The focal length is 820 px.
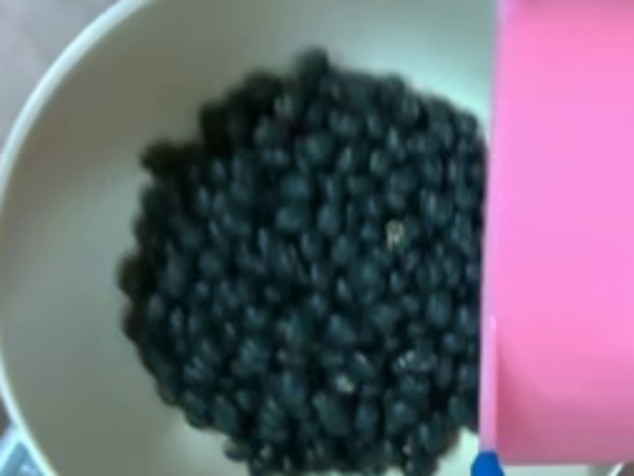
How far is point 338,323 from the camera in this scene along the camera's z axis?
0.247 metres

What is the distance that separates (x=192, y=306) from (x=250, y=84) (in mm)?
68

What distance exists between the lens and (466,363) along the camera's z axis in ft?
0.811

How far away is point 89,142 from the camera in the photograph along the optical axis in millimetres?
233

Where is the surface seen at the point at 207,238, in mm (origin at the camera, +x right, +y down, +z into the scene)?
(-30, 0, 252)

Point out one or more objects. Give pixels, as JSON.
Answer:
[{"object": "pink scoop", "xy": [620, 210]}]

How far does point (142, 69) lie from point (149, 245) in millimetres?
53

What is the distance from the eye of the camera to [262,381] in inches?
9.91

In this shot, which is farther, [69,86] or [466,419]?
[466,419]

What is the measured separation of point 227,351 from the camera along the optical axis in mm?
251

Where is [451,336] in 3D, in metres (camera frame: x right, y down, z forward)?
(0.041, 0.030, 0.247)

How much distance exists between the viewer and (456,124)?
0.256 m

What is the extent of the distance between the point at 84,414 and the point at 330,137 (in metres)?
0.103

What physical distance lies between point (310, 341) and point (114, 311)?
57 millimetres

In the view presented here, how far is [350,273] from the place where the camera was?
0.827 ft

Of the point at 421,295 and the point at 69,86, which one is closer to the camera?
the point at 69,86

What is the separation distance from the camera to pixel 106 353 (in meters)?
0.245

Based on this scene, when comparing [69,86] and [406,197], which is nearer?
[69,86]
